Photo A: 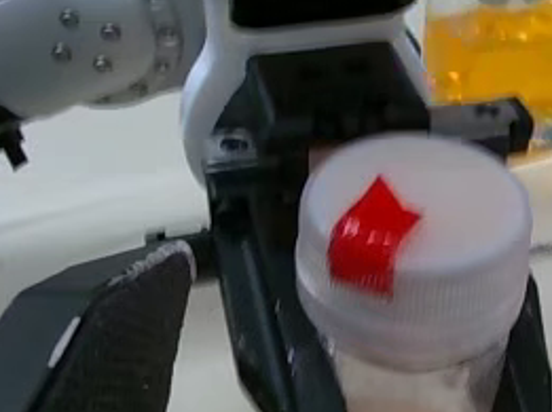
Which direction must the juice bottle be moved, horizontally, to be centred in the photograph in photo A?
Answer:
Left
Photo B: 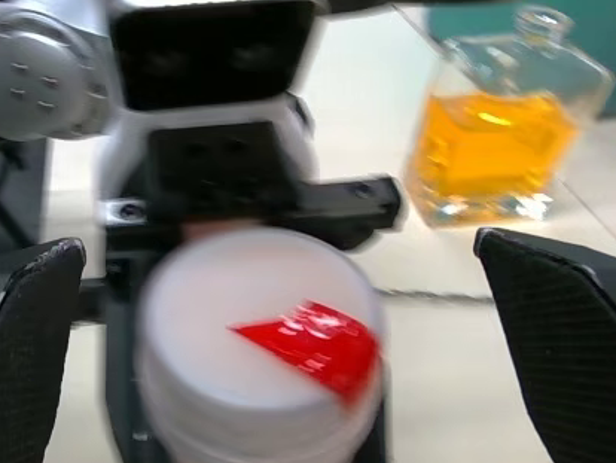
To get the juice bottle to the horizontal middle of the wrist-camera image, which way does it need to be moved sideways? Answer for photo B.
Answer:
Left
